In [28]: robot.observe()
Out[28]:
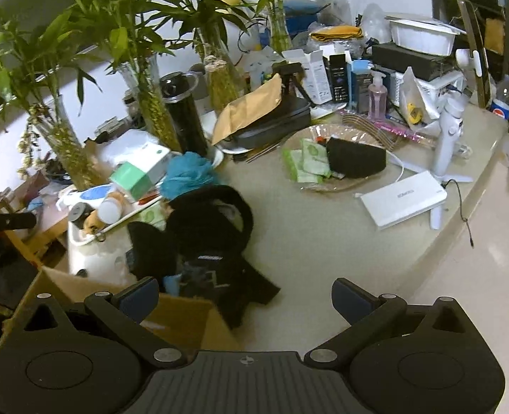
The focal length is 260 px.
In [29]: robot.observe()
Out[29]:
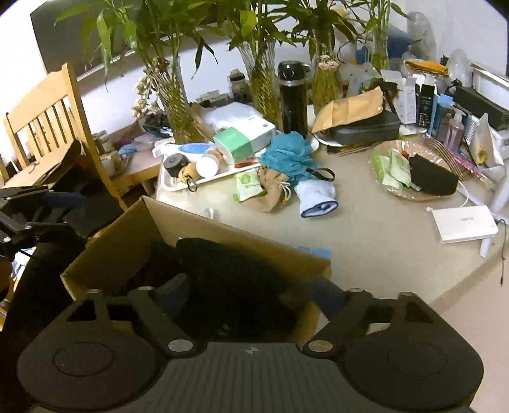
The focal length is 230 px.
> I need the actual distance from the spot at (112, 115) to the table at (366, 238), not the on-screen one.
~1237 millimeters
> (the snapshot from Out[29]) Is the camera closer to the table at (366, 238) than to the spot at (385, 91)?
yes
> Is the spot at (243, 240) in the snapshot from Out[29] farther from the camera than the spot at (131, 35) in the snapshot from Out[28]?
no
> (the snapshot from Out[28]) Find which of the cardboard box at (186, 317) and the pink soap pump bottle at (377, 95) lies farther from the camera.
the pink soap pump bottle
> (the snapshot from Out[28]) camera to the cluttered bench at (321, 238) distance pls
~431 millimeters
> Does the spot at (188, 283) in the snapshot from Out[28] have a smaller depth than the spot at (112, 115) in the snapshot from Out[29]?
yes
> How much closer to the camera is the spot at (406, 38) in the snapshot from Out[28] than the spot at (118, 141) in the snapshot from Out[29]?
440 millimeters
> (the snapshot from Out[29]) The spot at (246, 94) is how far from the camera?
~886 millimeters
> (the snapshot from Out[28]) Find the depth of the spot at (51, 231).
~747 millimeters
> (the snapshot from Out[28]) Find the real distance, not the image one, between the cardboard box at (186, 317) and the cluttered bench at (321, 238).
~275 millimeters
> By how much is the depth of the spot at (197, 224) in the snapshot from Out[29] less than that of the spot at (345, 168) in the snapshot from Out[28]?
229 millimeters
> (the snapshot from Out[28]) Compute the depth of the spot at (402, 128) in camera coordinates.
~566 millimeters
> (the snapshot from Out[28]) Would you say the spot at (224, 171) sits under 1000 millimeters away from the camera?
yes
